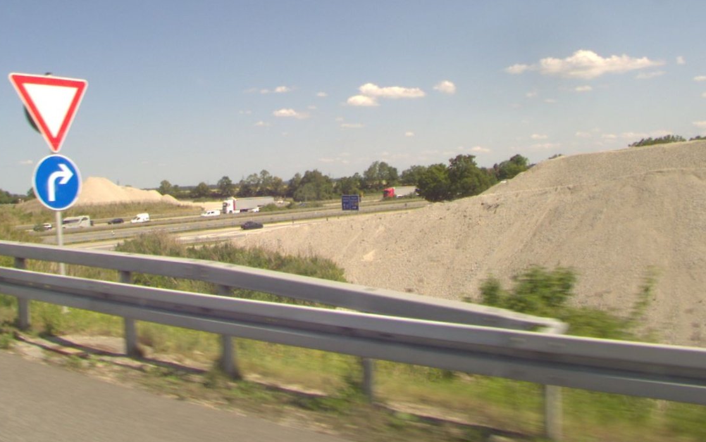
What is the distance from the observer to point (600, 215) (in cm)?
3196

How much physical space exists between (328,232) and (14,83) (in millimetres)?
43873

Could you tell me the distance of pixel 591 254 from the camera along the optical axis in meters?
30.0

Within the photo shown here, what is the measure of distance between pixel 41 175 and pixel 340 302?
104 feet

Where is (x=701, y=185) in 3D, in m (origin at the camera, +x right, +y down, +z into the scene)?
(15.50, -1.59, 30.52)

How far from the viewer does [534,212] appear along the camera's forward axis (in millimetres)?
36166

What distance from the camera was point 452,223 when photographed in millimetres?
40422

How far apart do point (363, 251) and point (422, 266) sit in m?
8.43

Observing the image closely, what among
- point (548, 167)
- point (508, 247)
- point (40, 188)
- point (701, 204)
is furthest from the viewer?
point (548, 167)

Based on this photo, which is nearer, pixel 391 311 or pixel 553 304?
pixel 553 304

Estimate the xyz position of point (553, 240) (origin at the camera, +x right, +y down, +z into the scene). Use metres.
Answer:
(9.73, 0.88, 32.56)

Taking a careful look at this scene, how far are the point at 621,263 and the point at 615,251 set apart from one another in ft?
2.72

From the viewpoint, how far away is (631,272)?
28.0 m

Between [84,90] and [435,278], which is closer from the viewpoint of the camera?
[84,90]

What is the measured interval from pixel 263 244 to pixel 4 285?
4997 cm

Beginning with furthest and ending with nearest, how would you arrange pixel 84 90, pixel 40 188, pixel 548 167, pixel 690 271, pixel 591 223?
1. pixel 548 167
2. pixel 591 223
3. pixel 690 271
4. pixel 84 90
5. pixel 40 188

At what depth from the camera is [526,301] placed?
8245mm

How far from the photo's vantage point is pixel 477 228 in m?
38.1

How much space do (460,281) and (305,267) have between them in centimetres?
1137

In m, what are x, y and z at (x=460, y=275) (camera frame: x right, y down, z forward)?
(5.71, 2.81, 35.36)

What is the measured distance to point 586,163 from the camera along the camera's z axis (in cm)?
4573

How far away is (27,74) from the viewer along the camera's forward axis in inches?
312

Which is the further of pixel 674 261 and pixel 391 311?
pixel 391 311
